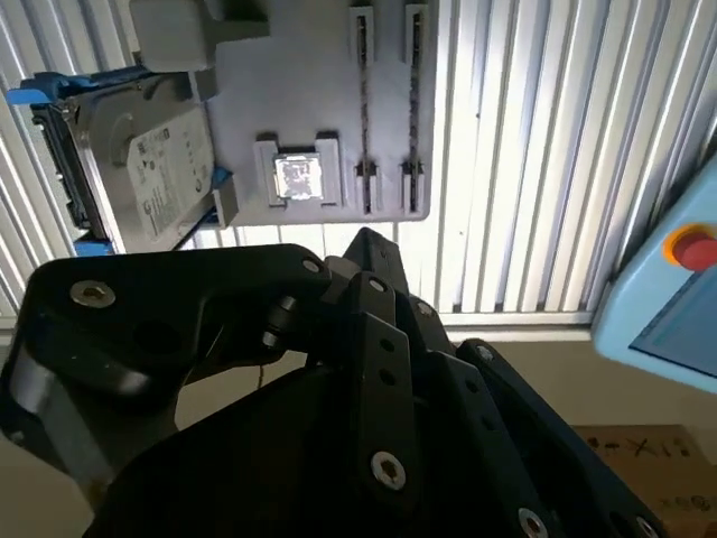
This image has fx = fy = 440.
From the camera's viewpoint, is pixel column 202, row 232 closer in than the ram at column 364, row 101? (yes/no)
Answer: no
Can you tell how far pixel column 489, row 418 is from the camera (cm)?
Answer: About 8.3 cm from the camera.
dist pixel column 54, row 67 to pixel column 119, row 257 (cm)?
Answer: 33.7 cm or so.
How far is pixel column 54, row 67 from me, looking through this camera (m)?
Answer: Its depth is about 0.326 m.
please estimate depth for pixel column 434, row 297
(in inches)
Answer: Somewhere near 16.5 in.
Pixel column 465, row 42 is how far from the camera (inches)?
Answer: Somewhere near 12.2 in.
